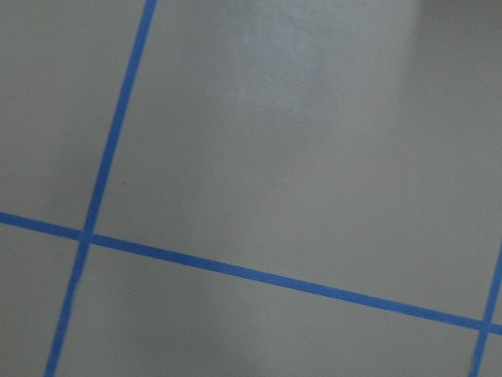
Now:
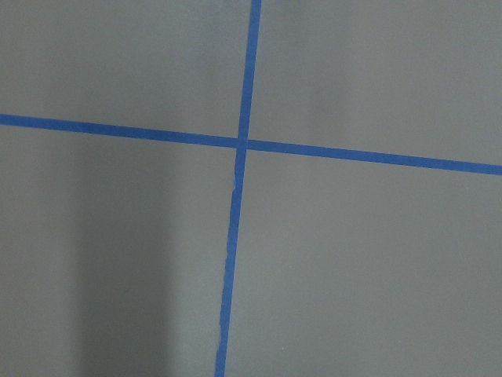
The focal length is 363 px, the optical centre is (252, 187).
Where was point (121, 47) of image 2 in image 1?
[385, 219]
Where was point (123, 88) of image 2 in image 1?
[381, 259]
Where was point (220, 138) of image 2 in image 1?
[465, 317]
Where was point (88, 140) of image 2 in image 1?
[341, 305]
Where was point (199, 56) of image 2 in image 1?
[456, 236]
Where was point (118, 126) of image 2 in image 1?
[371, 295]
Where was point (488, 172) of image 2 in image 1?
out of view
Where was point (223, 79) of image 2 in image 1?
[475, 261]
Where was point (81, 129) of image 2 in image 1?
[336, 294]
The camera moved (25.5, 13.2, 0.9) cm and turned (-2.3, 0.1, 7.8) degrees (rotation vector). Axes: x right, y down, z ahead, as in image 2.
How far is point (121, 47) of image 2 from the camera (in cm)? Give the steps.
Match in image 1: (385, 219)
Lens distortion: small
With the camera's turn undone = (385, 219) rotated by (2.3, -0.1, -7.8) degrees = (386, 186)
Disparity in x = 386 - 121 = 265 px
Pixels from centre = 386 - 252 = 134 px
Depth = (focal length * move right - pixels from centre * move ahead) / disparity = (363 * 25.5 - 134 * 0.9) / 265 = (9256.5 - 120.6) / 265 = 9135.9 / 265 = 34.5 cm
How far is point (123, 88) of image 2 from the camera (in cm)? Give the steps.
Match in image 1: (381, 259)
Lens distortion: small
With the camera's turn undone = (381, 259) rotated by (2.3, -0.1, -7.8) degrees = (387, 226)
Disparity in x = 387 - 123 = 264 px
Pixels from centre = 387 - 252 = 135 px
Depth = (focal length * move right - pixels from centre * move ahead) / disparity = (363 * 25.5 - 135 * 0.9) / 264 = (9256.5 - 121.5) / 264 = 9135 / 264 = 34.6 cm
